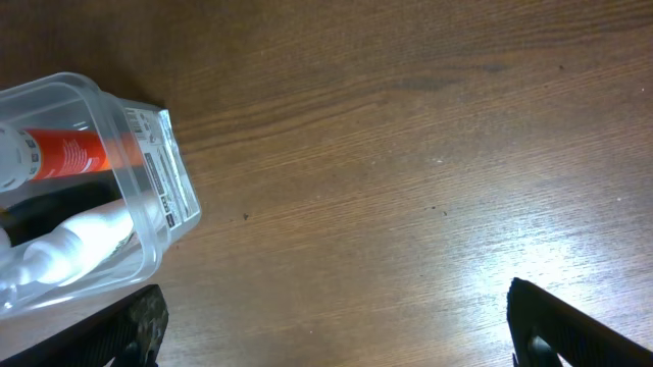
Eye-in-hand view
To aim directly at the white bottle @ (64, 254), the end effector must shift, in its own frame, down.
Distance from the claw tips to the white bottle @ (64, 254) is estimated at 7 inches.
